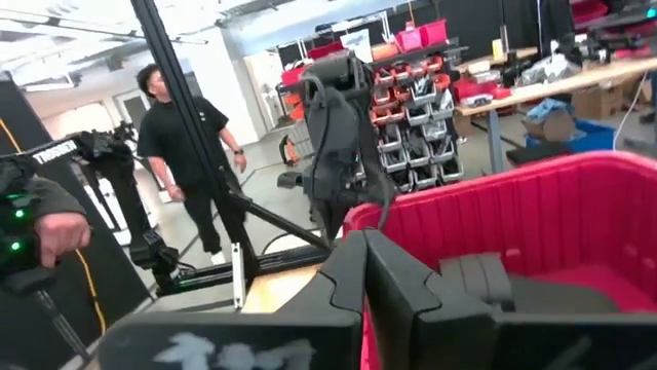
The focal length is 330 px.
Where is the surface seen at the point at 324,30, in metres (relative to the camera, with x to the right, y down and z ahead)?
(-0.064, -2.006, 4.213)

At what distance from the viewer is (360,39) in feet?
7.249

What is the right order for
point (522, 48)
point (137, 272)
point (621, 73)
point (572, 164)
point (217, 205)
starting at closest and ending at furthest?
point (572, 164)
point (217, 205)
point (621, 73)
point (137, 272)
point (522, 48)

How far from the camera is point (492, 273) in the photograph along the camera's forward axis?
41.8 cm

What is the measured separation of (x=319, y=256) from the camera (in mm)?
815

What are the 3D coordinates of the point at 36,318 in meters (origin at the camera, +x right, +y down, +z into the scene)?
(-1.736, 0.769, 1.945)

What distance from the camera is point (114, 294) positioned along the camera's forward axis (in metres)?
2.395

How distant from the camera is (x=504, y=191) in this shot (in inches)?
22.00

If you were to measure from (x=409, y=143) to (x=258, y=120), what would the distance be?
3851 millimetres

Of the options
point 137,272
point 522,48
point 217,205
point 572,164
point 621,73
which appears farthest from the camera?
point 522,48

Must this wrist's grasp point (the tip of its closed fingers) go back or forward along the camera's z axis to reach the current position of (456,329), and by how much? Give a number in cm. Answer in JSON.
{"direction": "back", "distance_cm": 6.5}

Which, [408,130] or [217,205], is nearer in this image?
[217,205]

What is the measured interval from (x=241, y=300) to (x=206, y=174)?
299 mm

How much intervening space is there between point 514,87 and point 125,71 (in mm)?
4930

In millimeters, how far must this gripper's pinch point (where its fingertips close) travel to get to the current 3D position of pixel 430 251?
523

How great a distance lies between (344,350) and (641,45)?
10.301 ft

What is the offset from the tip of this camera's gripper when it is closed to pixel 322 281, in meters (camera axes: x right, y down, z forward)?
(-0.012, 0.001, -0.040)

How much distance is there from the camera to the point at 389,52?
86.88 inches

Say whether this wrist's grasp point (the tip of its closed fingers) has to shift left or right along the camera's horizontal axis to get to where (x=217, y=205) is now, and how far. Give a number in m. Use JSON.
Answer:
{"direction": "left", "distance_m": 0.275}

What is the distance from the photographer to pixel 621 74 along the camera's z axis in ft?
6.785

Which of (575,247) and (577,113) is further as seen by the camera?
(577,113)

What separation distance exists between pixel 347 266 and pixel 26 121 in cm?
284.9

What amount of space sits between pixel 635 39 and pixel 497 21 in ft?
7.040

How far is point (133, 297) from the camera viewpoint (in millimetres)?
2533

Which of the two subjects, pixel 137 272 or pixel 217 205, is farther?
pixel 137 272

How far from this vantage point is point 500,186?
1.824 feet

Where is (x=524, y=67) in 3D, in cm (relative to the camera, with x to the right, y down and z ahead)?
(144.6, -89.7, 245.0)
